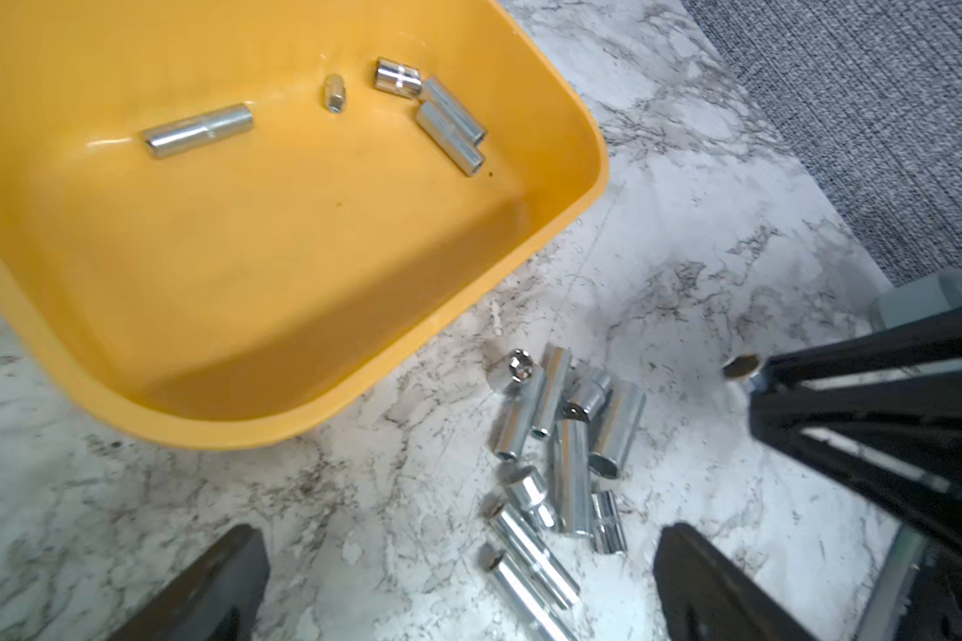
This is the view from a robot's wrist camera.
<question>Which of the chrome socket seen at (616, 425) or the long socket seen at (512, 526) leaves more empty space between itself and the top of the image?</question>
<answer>the long socket</answer>
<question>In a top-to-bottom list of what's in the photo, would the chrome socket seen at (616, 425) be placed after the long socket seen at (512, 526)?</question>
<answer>no</answer>
